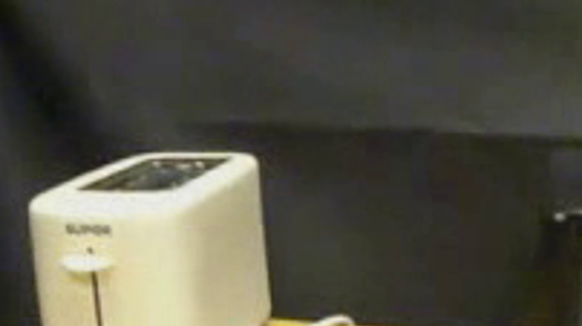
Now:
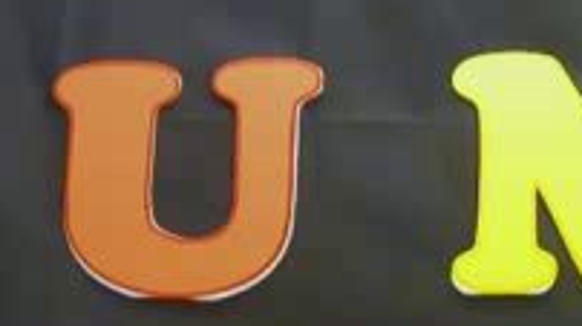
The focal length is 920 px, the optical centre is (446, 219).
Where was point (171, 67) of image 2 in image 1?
out of view
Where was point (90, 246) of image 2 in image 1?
out of view
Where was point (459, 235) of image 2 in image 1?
out of view
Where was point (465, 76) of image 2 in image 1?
out of view
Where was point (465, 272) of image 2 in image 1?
out of view
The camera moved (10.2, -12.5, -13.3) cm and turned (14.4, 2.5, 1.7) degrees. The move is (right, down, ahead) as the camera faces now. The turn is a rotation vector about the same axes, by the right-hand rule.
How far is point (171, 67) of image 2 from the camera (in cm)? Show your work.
In image 1: out of view, so can't triangulate
Depth ≈ 98.6 cm
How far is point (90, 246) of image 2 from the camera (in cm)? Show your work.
In image 1: out of view, so can't triangulate
Depth ≈ 94.9 cm
